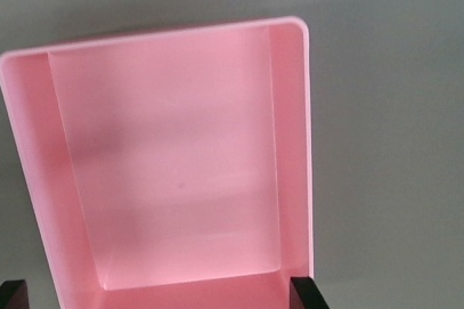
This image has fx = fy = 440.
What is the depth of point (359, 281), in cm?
53.3
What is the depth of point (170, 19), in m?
0.423
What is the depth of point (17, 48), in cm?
42.9
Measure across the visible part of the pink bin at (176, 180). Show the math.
True size ≈ 24.1 cm
Edges: (35, 210), (310, 178)
Size in pixels = √((310 − 35)² + (210 − 178)²) = 277 px
